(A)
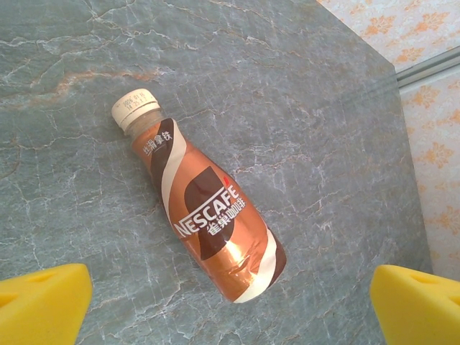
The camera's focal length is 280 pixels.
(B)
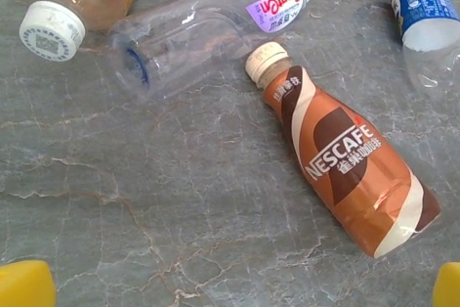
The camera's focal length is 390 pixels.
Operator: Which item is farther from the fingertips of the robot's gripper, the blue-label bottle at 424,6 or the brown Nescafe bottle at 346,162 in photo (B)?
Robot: The blue-label bottle
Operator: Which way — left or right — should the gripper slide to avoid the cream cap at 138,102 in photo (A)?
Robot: Right
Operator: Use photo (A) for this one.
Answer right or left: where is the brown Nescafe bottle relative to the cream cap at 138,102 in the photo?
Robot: Right
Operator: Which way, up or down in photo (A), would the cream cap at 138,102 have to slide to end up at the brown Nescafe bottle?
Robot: Down
